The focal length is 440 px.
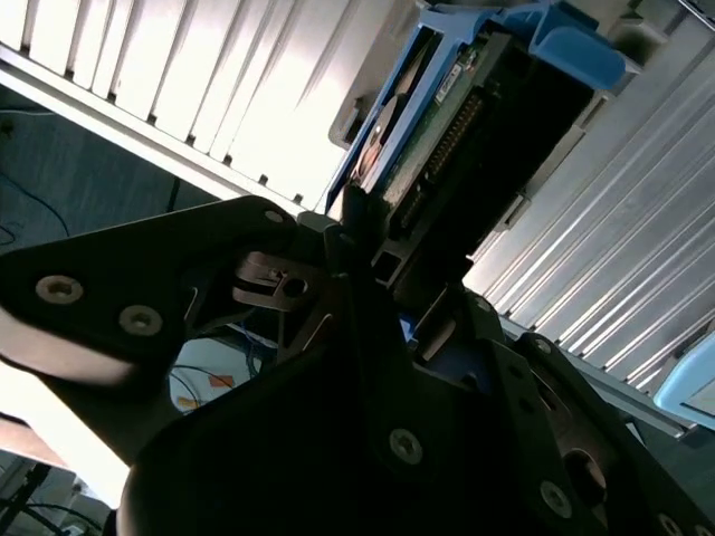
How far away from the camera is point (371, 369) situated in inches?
3.08

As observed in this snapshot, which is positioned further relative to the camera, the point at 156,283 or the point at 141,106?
the point at 141,106

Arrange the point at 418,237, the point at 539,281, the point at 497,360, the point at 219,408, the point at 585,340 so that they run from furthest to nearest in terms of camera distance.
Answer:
the point at 585,340 → the point at 539,281 → the point at 418,237 → the point at 497,360 → the point at 219,408

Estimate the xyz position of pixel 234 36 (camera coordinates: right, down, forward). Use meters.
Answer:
(-0.107, -0.201, 0.384)

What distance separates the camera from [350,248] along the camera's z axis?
0.381ft

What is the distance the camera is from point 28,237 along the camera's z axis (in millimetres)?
1408

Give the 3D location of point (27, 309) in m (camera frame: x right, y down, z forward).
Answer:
(-0.049, 0.007, 0.066)

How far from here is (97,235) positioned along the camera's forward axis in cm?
8.4

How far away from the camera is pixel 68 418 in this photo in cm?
6.7

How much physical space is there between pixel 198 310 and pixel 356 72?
0.351m

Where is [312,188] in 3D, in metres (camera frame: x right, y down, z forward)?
(-0.045, -0.079, 0.453)

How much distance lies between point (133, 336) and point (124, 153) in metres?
1.385

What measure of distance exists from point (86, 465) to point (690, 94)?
0.505 metres

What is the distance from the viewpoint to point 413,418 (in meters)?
0.073

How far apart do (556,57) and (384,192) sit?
0.069 meters

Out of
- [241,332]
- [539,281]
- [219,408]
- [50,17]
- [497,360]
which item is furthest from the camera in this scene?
[241,332]

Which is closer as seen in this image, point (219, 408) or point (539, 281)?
point (219, 408)

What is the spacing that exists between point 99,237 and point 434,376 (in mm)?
71

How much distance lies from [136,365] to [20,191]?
1.624 meters

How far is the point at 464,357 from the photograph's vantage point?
0.108 m

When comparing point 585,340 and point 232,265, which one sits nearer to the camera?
point 232,265

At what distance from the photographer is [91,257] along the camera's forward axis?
79mm

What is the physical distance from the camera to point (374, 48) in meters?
0.380
